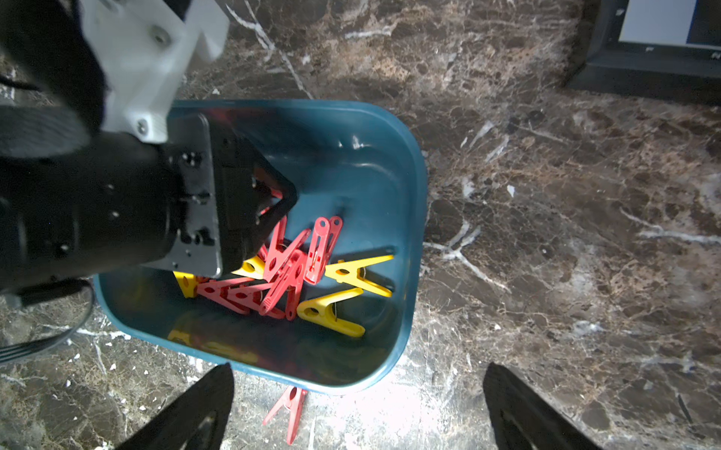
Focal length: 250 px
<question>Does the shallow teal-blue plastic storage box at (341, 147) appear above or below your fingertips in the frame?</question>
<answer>above</answer>
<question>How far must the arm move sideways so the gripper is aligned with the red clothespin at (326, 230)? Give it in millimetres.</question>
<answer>left: 25</answer>
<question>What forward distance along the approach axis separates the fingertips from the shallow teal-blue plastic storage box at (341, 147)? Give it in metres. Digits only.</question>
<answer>0.149</answer>
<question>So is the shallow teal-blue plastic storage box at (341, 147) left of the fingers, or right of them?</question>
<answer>left</answer>
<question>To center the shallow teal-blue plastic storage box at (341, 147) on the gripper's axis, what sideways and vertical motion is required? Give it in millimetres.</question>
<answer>left: 14; up: 53</answer>
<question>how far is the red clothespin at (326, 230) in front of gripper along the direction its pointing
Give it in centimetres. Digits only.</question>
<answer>11.4</answer>
